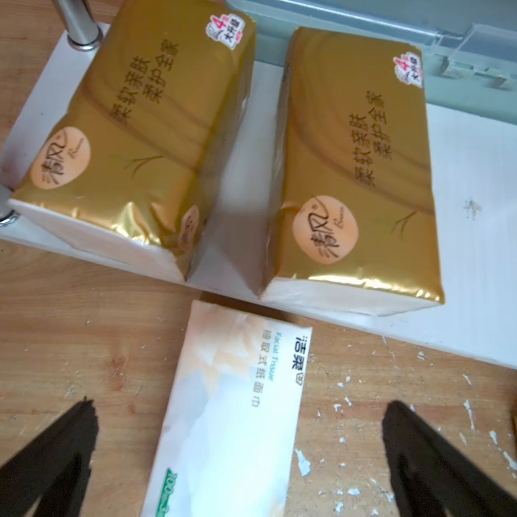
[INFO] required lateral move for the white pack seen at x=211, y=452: left
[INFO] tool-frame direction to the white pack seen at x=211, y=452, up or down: down
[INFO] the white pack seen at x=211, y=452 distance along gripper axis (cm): 4.6
